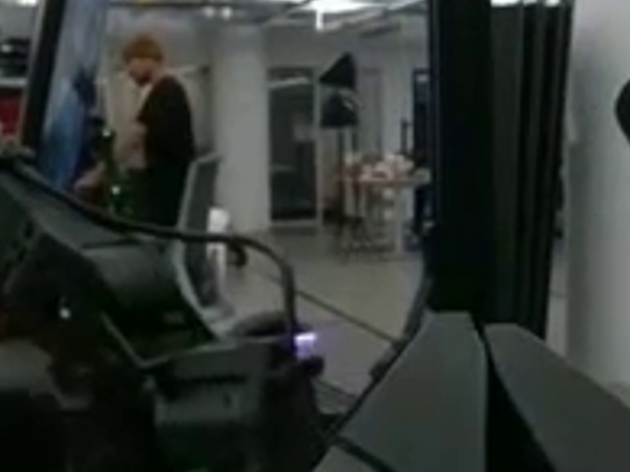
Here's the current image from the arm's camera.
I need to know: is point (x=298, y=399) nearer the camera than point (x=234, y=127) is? yes
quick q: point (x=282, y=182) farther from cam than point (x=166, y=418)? yes
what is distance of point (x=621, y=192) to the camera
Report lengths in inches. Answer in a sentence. The distance between the lens and point (x=621, y=192) is 162.3 inches.
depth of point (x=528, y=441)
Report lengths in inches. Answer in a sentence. The depth of point (x=528, y=441) is 3.2 inches.
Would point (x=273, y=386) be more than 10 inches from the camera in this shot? yes
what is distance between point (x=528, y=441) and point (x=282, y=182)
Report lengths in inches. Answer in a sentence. Going straight from point (x=528, y=441) to point (x=282, y=182) covers 194.4 inches.
